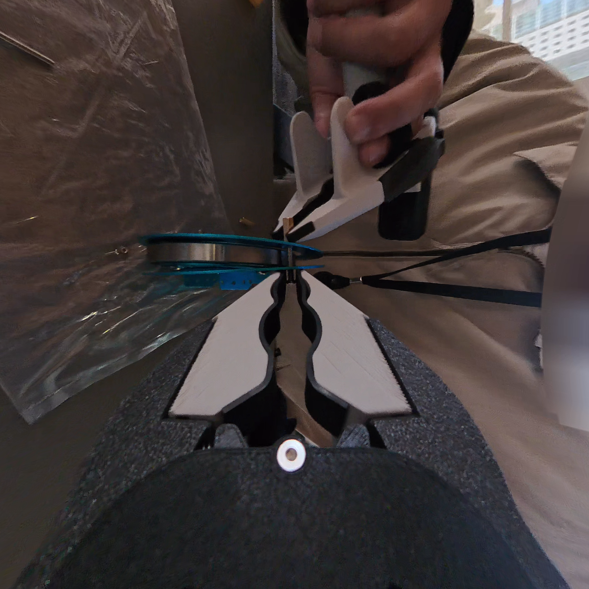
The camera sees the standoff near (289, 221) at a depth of 14.6 cm.
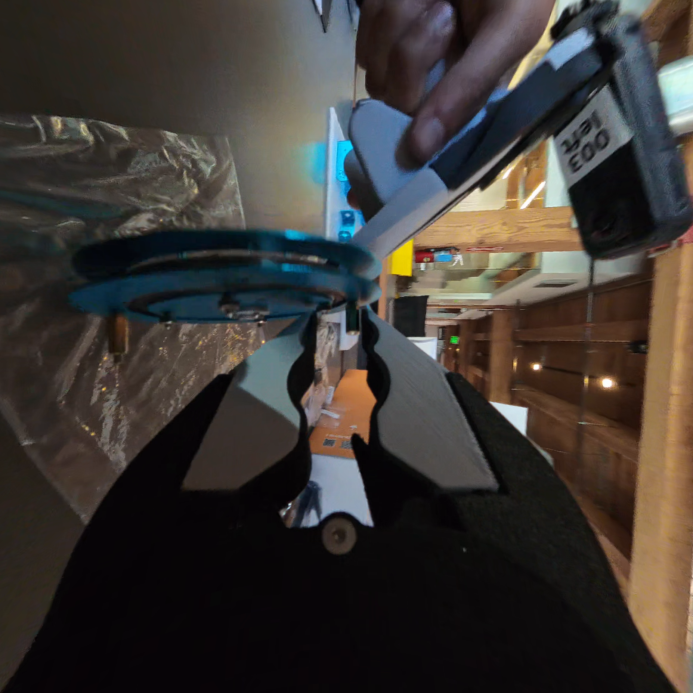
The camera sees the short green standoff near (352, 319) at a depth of 14.4 cm.
